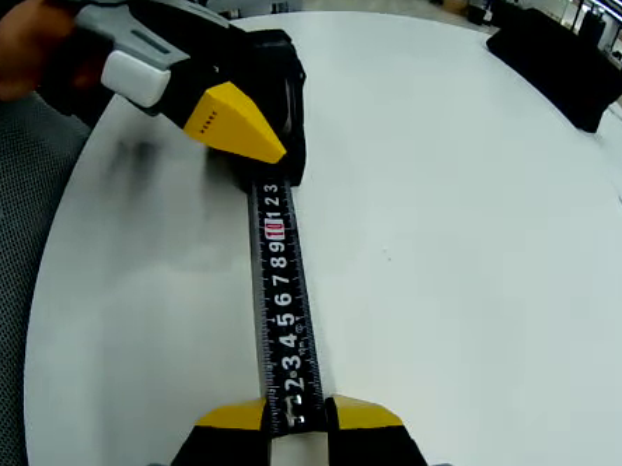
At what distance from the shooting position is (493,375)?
123 millimetres

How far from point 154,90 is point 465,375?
20.4 cm

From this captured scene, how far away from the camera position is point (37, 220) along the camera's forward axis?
0.18 metres

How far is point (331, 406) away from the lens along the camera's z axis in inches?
3.76

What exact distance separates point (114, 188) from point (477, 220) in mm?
261

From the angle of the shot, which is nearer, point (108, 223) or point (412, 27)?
point (108, 223)

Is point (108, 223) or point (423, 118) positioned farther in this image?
point (423, 118)

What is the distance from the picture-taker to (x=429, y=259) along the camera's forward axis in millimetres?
160

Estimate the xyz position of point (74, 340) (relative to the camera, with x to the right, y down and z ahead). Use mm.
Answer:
(-140, 61, 127)

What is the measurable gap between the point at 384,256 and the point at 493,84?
31.5cm

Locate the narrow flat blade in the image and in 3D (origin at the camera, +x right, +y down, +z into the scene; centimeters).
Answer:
[279, 301], at (-1.4, 3.1, 13.1)

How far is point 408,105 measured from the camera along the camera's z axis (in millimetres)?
243

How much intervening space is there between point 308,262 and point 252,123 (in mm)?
77

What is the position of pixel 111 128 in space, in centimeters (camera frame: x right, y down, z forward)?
(-19.6, -11.1, 23.7)

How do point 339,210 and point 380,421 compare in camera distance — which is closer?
point 380,421

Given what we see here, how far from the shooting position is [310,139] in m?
0.21

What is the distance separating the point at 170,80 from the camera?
0.375 ft

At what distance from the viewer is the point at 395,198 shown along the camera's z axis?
18.3 cm
